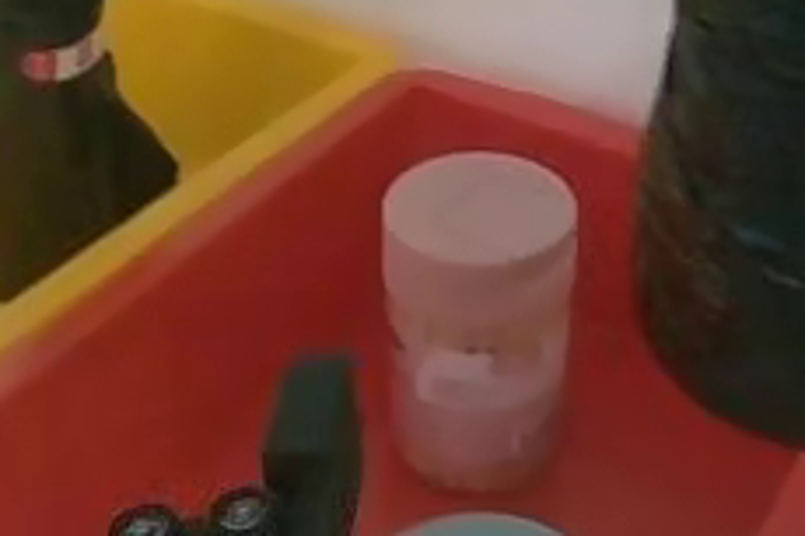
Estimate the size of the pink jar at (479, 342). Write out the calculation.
Actual span ≈ 9.0 cm
Opposite edges: (479, 152), (479, 488)
Span in pixels = 488 − 152 = 336 px
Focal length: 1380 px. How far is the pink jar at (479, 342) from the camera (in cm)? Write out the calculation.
Depth = focal length × actual span ÷ span in pixels = 1380 × 9.0 ÷ 336 = 37.0 cm
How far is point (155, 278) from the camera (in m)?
0.336
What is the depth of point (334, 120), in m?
0.406
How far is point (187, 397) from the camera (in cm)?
35.9
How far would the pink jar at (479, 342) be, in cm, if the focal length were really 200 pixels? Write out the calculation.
Depth = focal length × actual span ÷ span in pixels = 200 × 9.0 ÷ 336 = 5.4 cm
